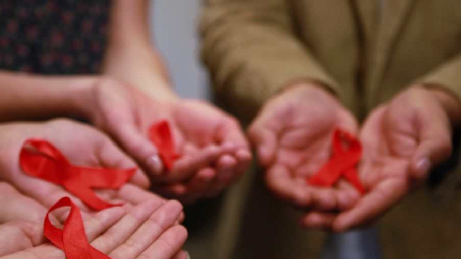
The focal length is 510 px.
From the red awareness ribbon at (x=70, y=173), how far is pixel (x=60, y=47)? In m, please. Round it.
Around 0.18 m.

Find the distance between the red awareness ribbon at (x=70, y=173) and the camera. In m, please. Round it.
It's roughly 0.42 m from the lens.

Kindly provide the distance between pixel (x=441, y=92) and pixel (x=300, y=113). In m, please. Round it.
That's roughly 0.14 m.

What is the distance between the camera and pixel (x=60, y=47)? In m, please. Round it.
Close to 0.54 m.

